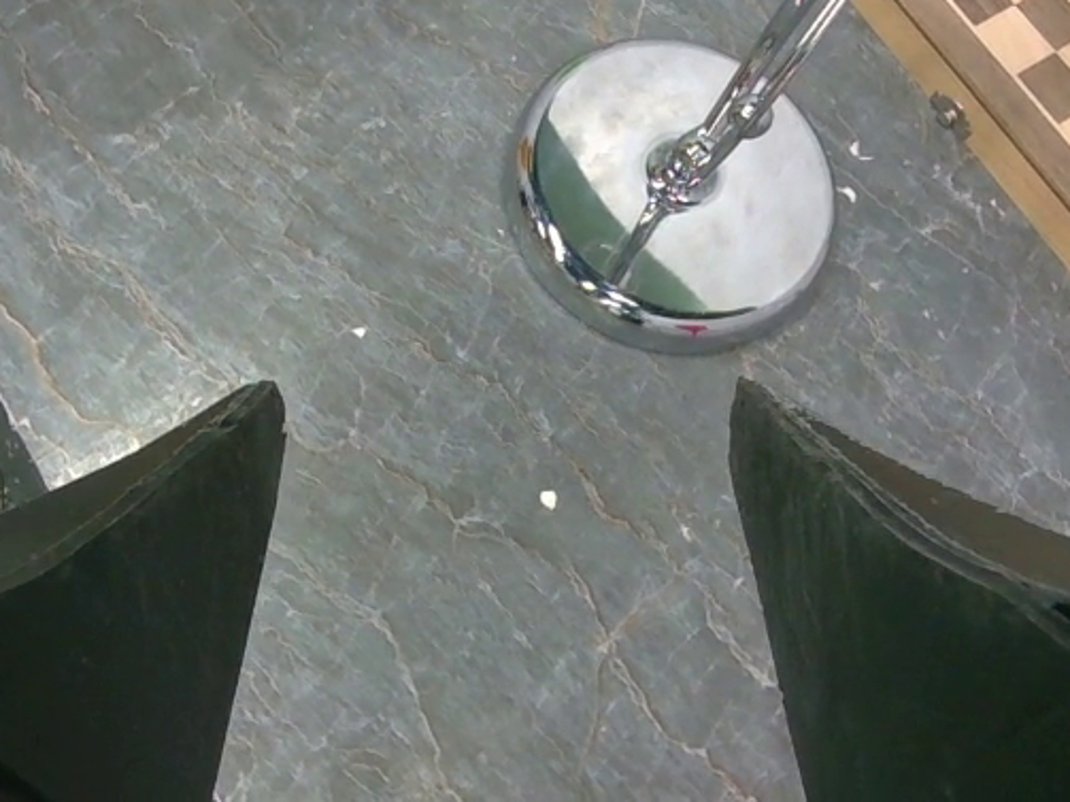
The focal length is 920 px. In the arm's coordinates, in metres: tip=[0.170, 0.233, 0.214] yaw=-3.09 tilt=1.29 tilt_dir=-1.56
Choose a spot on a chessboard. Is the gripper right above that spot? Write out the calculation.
Chessboard: at (1051, 35)
Going straight down, the gripper lands at: (420, 558)
Offset right in the image ≈ 0.297 m
Offset up in the image ≈ 0.252 m
Image right, in the arm's axes = (cos(yaw), sin(yaw)) = (cos(-3.09), sin(-3.09)) = (-0.999, -0.052)
Image up, in the arm's axes = (-sin(yaw), cos(yaw)) = (0.052, -0.999)
Move = offset right × image right + offset up × image up = 0.297 × (-0.999, -0.052) + 0.252 × (0.052, -0.999) = (-0.284, -0.267) m
Target = tip + move = (0.170, 0.233) + (-0.284, -0.267) = (-0.114, -0.034) m
Distance to move = √((-0.284)² + (-0.267)²) = 0.390 m
Lined up (within 0.02 m)? 0.390 ≥ 0.02, so no
